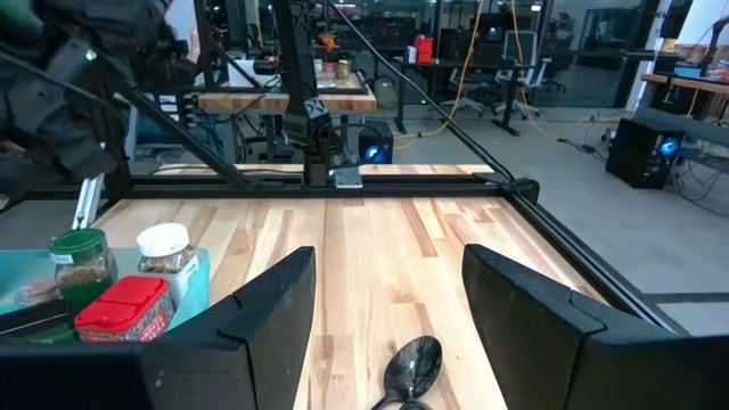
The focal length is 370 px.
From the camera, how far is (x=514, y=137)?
4.256 metres

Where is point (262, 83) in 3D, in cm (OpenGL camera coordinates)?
(-48.2, 58.6, -177.7)

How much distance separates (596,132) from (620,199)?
5.834ft

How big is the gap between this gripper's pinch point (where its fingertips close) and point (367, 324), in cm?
33.3

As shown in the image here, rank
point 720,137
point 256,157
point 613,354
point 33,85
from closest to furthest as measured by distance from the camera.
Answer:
point 613,354 < point 33,85 < point 256,157 < point 720,137

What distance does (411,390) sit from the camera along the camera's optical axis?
0.334 meters

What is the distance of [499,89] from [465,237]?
4.643 metres

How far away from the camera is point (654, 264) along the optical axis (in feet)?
6.680

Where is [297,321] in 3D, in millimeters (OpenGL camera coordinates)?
(-15, -26, -84)

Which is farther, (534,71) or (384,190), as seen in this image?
(534,71)

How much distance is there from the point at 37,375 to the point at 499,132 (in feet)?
15.756

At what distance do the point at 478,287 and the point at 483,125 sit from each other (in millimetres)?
4962

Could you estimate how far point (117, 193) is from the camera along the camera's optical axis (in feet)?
2.220

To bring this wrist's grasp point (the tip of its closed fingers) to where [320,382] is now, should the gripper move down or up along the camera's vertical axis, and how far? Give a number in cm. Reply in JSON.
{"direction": "down", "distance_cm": 14.9}

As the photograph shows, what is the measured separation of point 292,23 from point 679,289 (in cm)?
224.6

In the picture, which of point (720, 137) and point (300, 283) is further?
point (720, 137)

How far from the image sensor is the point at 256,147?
7.036 feet

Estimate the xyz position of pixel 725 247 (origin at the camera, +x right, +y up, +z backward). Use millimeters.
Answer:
(2186, -254, -2216)

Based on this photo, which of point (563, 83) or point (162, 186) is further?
point (563, 83)

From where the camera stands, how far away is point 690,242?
7.464 feet

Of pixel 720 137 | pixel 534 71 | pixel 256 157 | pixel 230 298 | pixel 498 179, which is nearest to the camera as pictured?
pixel 230 298

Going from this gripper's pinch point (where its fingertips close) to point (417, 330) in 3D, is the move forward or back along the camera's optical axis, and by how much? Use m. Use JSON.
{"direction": "forward", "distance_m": 0.304}

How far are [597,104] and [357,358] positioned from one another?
18.183ft

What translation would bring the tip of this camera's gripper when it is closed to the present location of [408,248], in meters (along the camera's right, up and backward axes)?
(0.058, -0.047, -0.455)

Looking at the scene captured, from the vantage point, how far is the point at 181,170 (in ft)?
2.597

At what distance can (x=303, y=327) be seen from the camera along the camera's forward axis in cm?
9.0

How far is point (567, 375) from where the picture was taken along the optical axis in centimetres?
6.2
